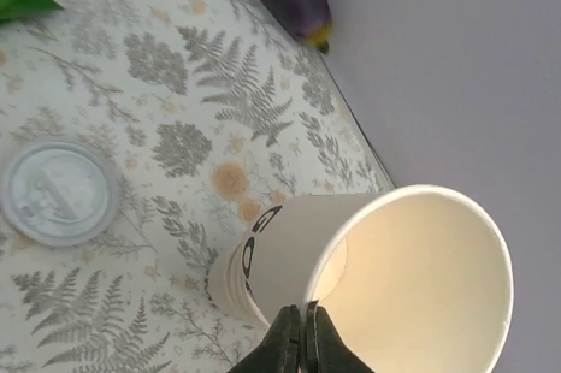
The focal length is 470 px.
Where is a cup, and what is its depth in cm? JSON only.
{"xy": [406, 265], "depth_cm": 21.5}
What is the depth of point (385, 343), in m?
0.214
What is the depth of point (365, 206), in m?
0.146
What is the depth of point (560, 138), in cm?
43.9
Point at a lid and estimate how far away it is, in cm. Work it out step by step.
Location: (58, 184)
Opposite edges: (36, 240), (82, 147)
Span in the image = √((82 - 36)² + (240 - 147)²) = 104 px
Real span ≈ 9.0 cm
Depth = focal length × real span / span in the image = 470 × 9.0 / 104 = 40.7 cm
